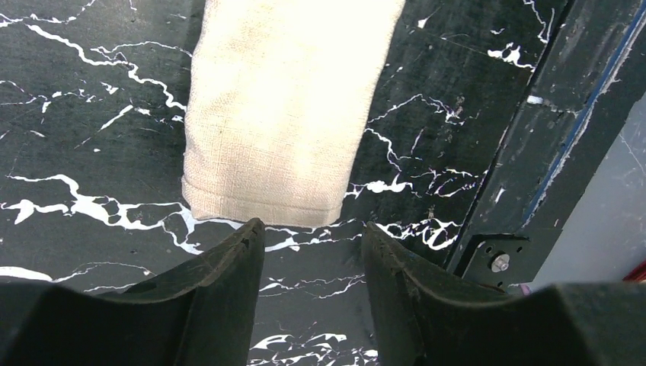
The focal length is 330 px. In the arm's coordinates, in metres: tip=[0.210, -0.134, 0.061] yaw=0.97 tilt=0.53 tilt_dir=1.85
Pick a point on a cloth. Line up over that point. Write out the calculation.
Cloth: pixel (290, 55)
Spot straight below the gripper: (298, 204)
Error right in the image ≈ -0.001 m
Error up in the image ≈ 0.070 m
Image right, in the arm's axes = (cos(yaw), sin(yaw)) = (cos(0.97), sin(0.97)) = (0.565, 0.825)
Image up, in the arm's axes = (-sin(yaw), cos(yaw)) = (-0.825, 0.565)
Move = error right × image right + error up × image up = -0.001 × (0.565, 0.825) + 0.070 × (-0.825, 0.565) = (-0.058, 0.039) m
New position = tip + move = (0.210, -0.134) + (-0.058, 0.039) = (0.152, -0.095) m
Length of the move = √((-0.058)² + 0.039²) = 0.070 m
Lined up already (within 0.02 m)? 0.070 ≥ 0.02, so no
